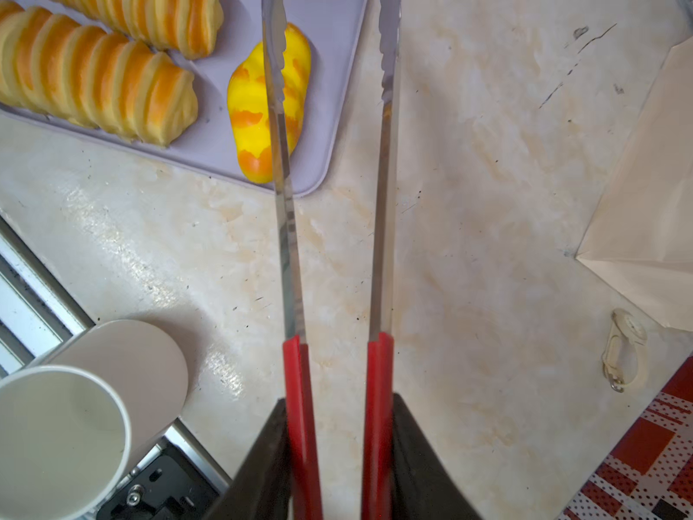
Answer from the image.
Estimate depth: the spot at pixel (335, 106). Tell me briefly.
10.5 inches, roughly.
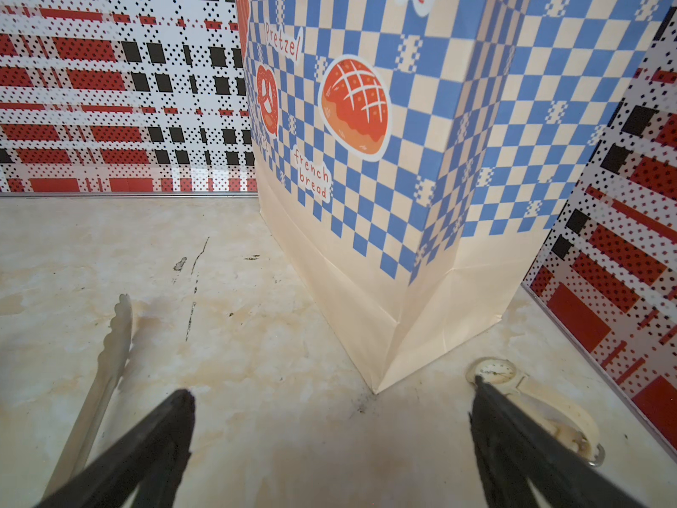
Estimate depth: the spot at pixel (206, 447). Tell me briefly.
7.1 inches, roughly.
